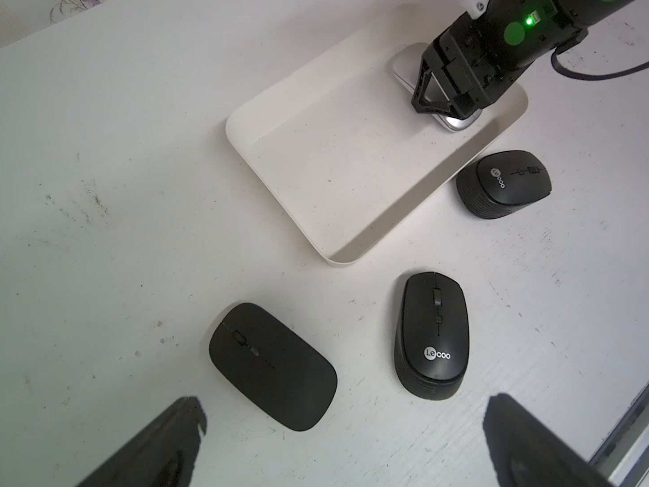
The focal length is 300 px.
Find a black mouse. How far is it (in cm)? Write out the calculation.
Location: (432, 335)
Opposite edges: (396, 332), (469, 338)
Size in the image = √((469 − 396)² + (338 − 332)²) = 73 px
Actual size ≈ 5.9 cm
Depth = focal length × actual size / size in the image = 300 × 5.9 / 73 = 24.2 cm
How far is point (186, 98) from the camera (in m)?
0.348
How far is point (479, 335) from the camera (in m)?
0.273
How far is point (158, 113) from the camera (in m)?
0.340
